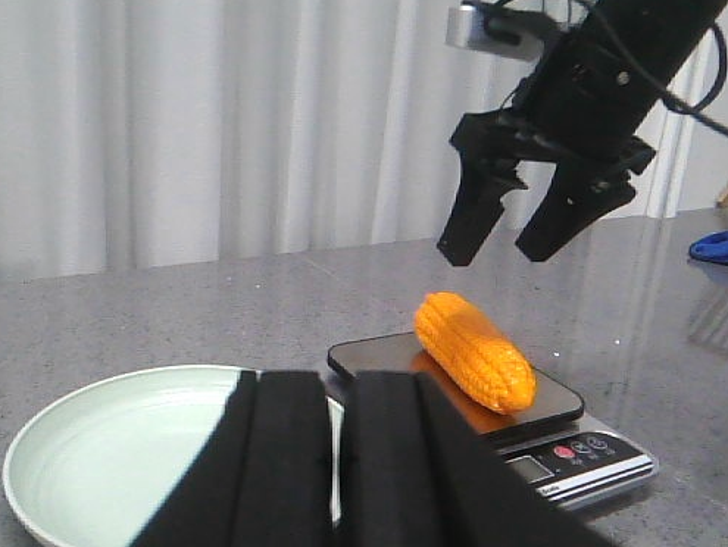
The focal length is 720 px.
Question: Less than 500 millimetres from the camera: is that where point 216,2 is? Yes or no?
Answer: no

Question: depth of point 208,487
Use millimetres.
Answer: It's roughly 82 millimetres from the lens.

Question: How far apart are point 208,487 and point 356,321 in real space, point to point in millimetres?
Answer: Looks like 596 millimetres.

